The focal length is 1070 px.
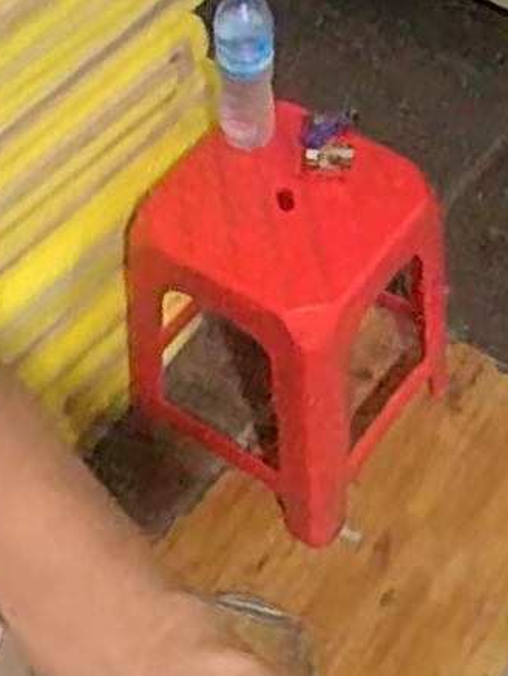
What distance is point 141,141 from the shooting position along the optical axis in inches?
51.91

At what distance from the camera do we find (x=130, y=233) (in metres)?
1.284

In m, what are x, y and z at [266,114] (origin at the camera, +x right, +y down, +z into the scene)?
(0.015, -0.260, 1.237)

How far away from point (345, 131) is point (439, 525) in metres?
0.611

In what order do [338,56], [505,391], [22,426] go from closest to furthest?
[22,426] < [505,391] < [338,56]

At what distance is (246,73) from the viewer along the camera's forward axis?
3.865 feet

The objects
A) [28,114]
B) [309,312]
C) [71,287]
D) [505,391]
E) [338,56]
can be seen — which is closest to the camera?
[28,114]

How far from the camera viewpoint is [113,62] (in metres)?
1.112

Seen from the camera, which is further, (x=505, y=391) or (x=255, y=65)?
(x=505, y=391)

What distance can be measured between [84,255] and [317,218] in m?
0.352

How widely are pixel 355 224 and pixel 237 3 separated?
27.5 centimetres

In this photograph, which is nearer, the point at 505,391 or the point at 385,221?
the point at 385,221

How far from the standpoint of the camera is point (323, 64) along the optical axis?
2.277 metres

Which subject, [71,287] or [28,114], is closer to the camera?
[28,114]

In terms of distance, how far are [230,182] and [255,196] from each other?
3.4 centimetres

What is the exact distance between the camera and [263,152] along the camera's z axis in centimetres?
125.2

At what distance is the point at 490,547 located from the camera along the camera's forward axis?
1.505 metres

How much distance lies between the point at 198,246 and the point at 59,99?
9.13 inches

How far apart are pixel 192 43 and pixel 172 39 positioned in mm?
56

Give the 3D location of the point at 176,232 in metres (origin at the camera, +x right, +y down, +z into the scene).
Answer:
(-0.087, -0.121, 1.215)

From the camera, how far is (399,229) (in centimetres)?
119.6

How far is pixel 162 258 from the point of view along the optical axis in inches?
49.16

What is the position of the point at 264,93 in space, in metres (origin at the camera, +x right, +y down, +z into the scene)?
(0.013, -0.283, 1.228)
